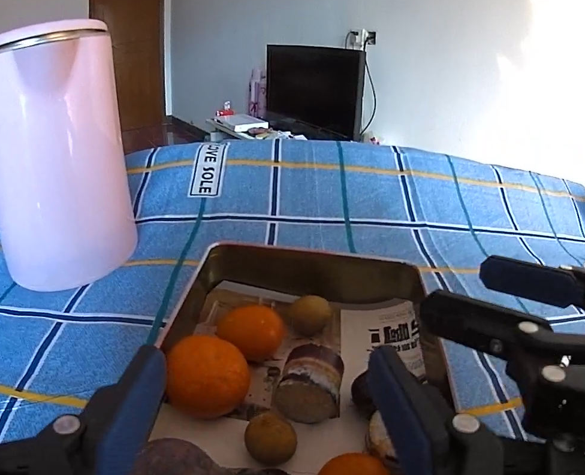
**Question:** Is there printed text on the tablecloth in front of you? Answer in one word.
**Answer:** Yes

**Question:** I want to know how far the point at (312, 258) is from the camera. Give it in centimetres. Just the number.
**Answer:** 25.6

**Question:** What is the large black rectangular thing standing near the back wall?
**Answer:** A television

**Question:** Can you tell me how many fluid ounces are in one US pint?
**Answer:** 16 US fluid ounces

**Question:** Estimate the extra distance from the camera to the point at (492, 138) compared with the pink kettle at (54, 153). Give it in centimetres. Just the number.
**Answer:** 101.5

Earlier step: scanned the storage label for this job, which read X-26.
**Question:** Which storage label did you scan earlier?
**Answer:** X-26

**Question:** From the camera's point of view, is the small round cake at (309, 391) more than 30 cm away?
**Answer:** no

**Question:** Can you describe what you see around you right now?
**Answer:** I'm looking over a table with a checked blue cloth, where a tray lined with newspaper holds oranges and several other round items. A pink kettle-like container stands to the left. Behind the table there is a black television on a low, cluttered stand against a pale wall.

